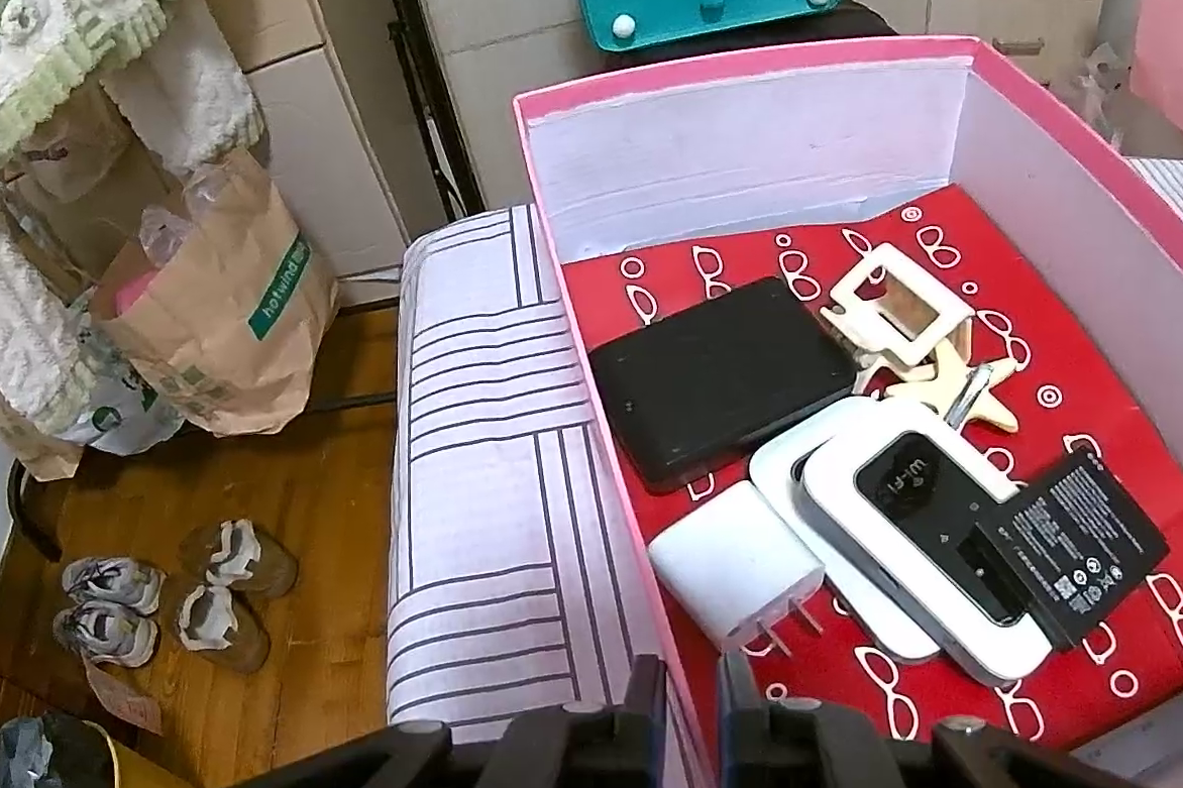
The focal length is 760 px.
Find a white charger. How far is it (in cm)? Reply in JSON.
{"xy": [733, 562], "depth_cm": 23.8}
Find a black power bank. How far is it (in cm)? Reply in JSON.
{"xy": [711, 380], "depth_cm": 27.5}
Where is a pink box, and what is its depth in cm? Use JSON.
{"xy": [828, 130], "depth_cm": 30.0}
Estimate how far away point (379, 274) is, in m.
1.245
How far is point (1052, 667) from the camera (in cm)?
21.4
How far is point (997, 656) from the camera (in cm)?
20.7
